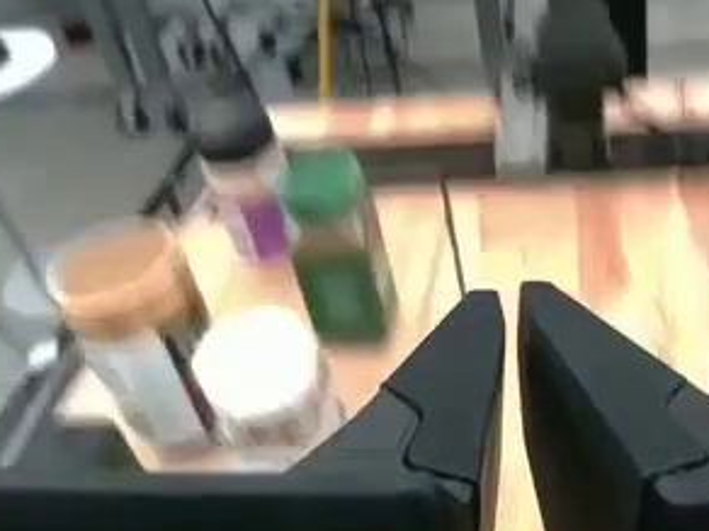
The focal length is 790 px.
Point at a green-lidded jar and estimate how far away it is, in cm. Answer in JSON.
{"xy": [341, 246], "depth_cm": 39.8}
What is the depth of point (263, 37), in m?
3.297
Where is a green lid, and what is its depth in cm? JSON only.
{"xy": [324, 183], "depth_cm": 39.4}
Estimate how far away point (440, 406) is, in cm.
7.0
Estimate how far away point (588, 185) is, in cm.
79.2
